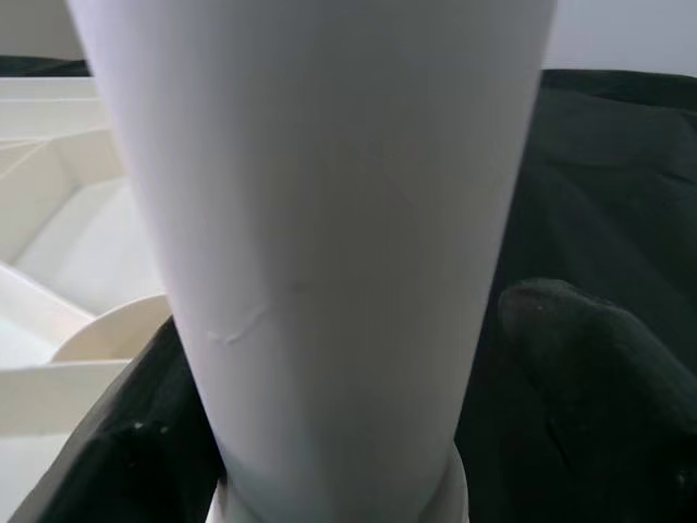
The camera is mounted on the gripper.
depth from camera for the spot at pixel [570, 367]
7.2cm.
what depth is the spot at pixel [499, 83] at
4.2cm.
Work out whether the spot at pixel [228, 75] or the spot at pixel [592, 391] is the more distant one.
The spot at pixel [592, 391].
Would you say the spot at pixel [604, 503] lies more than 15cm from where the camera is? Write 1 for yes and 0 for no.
0
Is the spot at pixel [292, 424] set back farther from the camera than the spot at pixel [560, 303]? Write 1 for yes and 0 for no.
0
